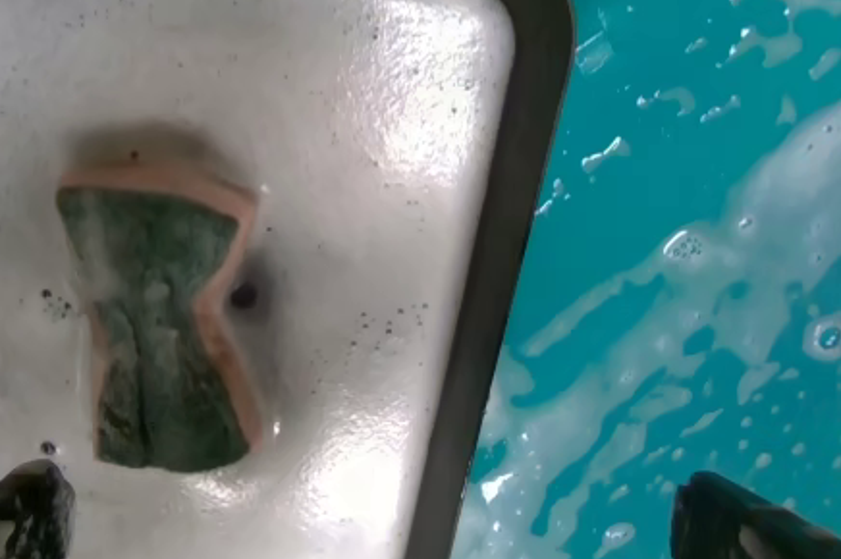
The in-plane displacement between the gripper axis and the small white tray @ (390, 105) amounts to 1 cm to the right and 4 cm up.
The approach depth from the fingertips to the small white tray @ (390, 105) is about 12 cm.
